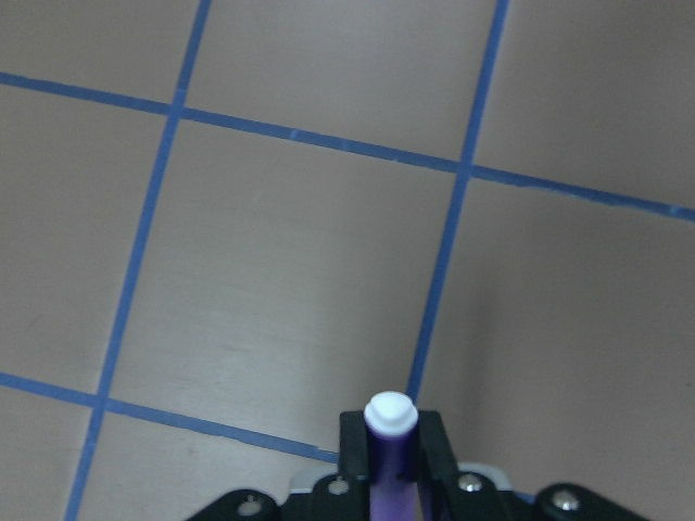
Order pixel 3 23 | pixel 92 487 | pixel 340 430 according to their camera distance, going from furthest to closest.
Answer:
pixel 3 23 → pixel 92 487 → pixel 340 430

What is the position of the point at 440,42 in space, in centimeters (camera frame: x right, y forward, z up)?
(7.3, 41.2, 18.0)

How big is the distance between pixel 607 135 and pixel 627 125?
0.058ft

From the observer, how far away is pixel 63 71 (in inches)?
16.61

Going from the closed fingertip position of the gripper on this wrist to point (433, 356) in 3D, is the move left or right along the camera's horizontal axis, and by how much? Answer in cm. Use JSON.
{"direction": "right", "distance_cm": 5.3}

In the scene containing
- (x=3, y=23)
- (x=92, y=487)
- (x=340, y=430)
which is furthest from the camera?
(x=3, y=23)

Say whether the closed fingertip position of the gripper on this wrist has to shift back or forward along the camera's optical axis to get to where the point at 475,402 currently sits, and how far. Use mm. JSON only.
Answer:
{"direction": "forward", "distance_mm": 230}

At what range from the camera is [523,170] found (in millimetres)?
401

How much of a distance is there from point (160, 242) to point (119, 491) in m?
0.199

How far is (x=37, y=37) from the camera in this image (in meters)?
0.425

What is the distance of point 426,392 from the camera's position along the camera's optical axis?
1.286ft

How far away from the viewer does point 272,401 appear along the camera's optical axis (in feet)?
1.300

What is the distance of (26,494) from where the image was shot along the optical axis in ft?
1.305

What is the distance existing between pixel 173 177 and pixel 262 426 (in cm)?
21.3

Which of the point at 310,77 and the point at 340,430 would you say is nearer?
the point at 340,430

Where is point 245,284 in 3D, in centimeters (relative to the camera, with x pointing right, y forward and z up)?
(-8.4, 40.3, -1.8)

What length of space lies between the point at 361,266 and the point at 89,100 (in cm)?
26.6

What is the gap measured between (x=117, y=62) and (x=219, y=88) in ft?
0.295

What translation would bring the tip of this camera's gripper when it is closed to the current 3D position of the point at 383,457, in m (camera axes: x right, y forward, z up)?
(-0.003, -0.025, 0.005)

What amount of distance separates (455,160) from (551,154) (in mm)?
76

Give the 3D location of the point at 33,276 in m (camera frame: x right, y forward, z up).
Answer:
(-0.259, 0.411, -0.011)

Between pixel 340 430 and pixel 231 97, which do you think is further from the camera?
pixel 231 97

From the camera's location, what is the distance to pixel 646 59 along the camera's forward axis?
1.324ft

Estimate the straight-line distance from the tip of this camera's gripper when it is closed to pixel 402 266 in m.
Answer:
0.247

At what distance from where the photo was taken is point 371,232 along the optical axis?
402 mm

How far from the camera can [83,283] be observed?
40.8cm
